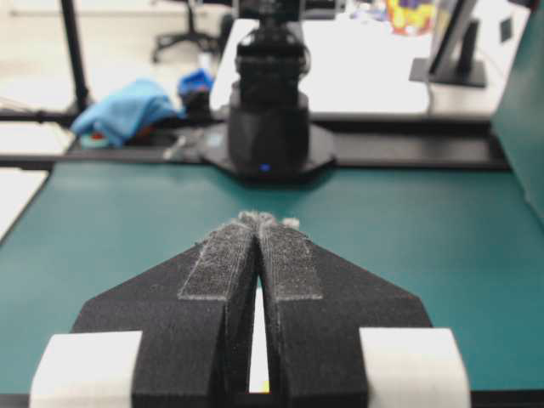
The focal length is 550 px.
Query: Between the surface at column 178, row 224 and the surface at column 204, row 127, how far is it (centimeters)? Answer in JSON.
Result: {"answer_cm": 31.2}
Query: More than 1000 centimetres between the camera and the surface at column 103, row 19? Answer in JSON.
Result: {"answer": false}
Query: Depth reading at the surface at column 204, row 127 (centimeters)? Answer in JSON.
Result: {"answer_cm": 96.3}
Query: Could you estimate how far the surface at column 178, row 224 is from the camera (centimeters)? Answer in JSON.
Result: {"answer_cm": 69.8}
